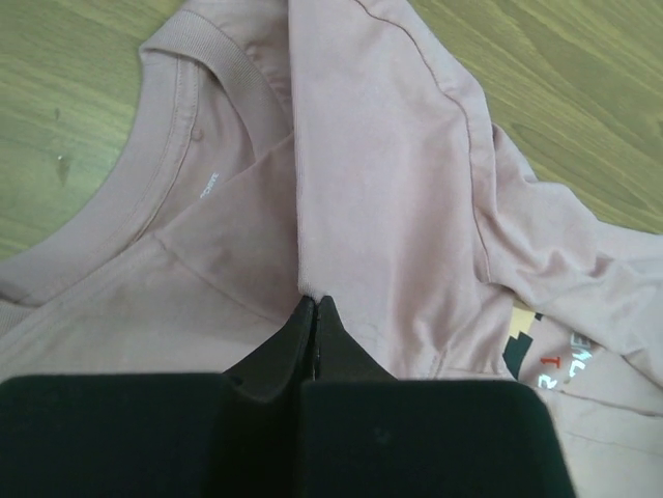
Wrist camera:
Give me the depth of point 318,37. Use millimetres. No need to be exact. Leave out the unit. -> 206
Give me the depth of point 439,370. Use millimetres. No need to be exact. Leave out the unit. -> 246
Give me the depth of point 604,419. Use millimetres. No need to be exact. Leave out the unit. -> 317
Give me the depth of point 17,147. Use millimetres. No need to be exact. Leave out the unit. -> 182
